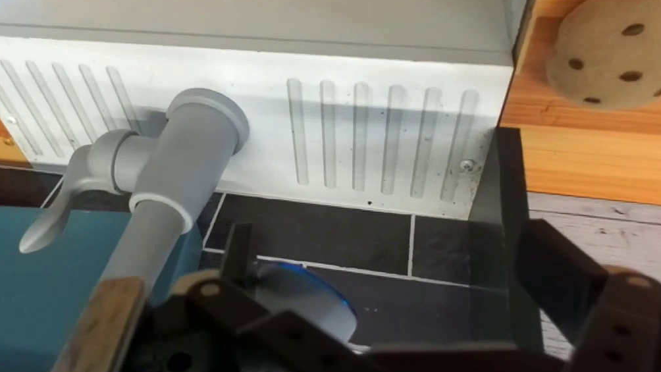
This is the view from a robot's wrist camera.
- Depth estimate for the wooden counter @ [607, 153], please. In inches, please. No need to be exact.
- 10 in.
- Tell me how far into the scene pixel [214, 232] sits, measured from the camera. In inches, please. No need to be exact.
- Approximately 13 in.
- The ribbed drainboard @ [343, 141] is how far from the camera? In inches, please. No need to be exact.
- I'd say 12 in.
- How far would I have to move to get from the ribbed drainboard @ [343, 141] to the sink basin @ [257, 2] in a straight line? In inches, please. No need to be exact.
- That's roughly 4 in.
- Quick one: depth of the plank panel @ [653, 220]? In inches, please. No need to be exact.
- 11 in or so.
- Which object lies further away from the lens, pixel [552, 276] or the sink basin @ [257, 2]?
- The sink basin @ [257, 2] is deeper.
- How far from the camera would you say pixel [72, 208] is? In inches, please. No need to be exact.
- The camera is 10 in from pixel [72, 208].
- What's the z-distance of pixel [374, 280] from the camera? In inches, please. No need to be exact.
- The depth is 11 in.
